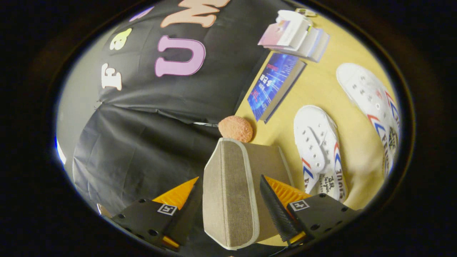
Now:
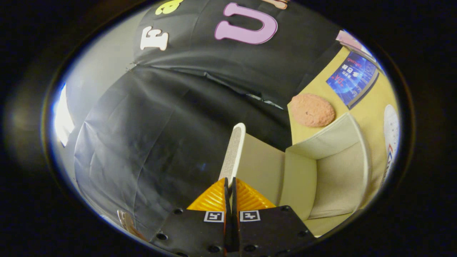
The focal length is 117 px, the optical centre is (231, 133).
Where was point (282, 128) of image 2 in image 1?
hidden
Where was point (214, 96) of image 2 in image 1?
[164, 130]
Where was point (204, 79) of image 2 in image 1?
[156, 115]
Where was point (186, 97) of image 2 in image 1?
[143, 134]
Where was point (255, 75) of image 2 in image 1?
[195, 105]
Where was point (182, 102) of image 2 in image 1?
[141, 138]
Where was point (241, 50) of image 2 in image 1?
[179, 85]
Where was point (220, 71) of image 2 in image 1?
[167, 106]
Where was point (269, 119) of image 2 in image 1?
[213, 141]
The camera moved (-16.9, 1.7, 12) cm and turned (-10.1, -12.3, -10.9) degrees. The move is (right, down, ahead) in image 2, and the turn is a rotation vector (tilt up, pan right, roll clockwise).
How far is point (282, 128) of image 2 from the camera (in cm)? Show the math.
Same point in image 1: hidden, so can't triangulate
Depth by eye ≈ 65.3 cm
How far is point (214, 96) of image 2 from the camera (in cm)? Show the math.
Same point in image 1: (164, 130)
Lens distortion: too large to triangulate
Depth by eye ≈ 62.5 cm
